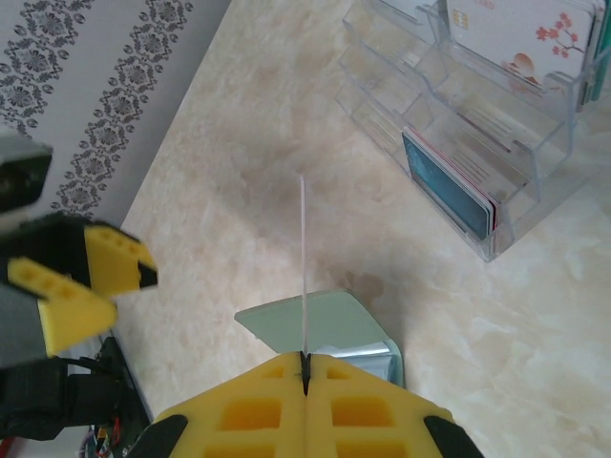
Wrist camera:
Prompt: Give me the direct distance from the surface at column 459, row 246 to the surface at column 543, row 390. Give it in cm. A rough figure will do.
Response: 10 centimeters

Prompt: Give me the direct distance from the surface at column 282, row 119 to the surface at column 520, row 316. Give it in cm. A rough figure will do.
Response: 33 centimeters

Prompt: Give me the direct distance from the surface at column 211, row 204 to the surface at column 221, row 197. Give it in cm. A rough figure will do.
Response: 2 centimeters

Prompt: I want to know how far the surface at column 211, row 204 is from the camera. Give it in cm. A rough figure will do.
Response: 50 centimeters

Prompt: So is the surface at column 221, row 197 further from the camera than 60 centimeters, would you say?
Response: no

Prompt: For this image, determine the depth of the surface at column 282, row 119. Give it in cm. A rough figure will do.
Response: 45 centimeters

